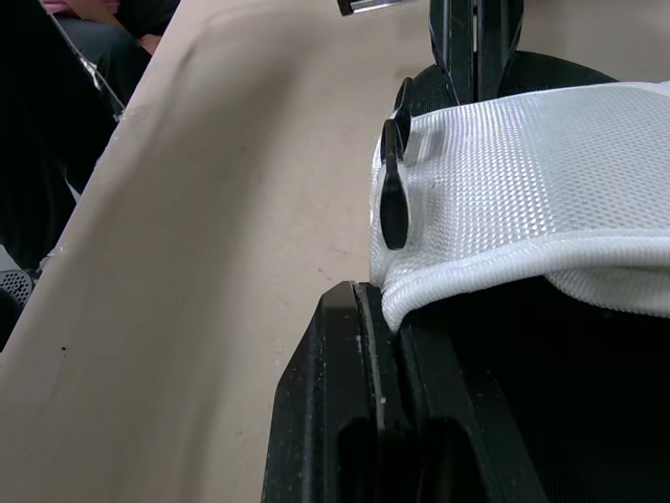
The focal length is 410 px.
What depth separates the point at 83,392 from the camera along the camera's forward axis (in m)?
0.119

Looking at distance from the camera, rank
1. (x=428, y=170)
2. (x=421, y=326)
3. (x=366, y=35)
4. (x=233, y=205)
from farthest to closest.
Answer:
(x=366, y=35), (x=233, y=205), (x=428, y=170), (x=421, y=326)

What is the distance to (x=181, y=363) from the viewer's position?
12.0 centimetres

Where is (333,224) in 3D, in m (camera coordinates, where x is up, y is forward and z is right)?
(0.010, 0.143, -0.002)

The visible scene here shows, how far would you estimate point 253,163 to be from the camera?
0.174 meters

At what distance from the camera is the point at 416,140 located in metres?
0.110

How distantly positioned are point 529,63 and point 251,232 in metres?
0.111

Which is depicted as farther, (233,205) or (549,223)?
(233,205)

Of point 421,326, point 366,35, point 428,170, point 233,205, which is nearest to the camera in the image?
point 421,326

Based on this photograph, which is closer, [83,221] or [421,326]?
[421,326]

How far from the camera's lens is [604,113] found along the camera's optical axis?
9.6 cm

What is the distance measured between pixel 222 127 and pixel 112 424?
0.452 feet

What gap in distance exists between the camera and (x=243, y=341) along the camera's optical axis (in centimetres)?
12.1

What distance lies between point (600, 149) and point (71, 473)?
0.148 metres

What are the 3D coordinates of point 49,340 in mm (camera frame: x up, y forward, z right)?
(-29, 134, -97)

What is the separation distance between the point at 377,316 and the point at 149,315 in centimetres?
9.5

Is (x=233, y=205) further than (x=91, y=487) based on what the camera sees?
Yes

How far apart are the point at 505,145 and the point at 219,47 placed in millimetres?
221

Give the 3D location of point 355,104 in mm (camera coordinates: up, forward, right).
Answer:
(69, 188, 8)

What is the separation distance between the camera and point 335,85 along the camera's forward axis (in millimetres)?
201

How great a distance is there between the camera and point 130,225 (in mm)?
163

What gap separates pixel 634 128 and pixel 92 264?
174 millimetres

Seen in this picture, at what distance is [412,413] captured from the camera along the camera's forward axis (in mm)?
57
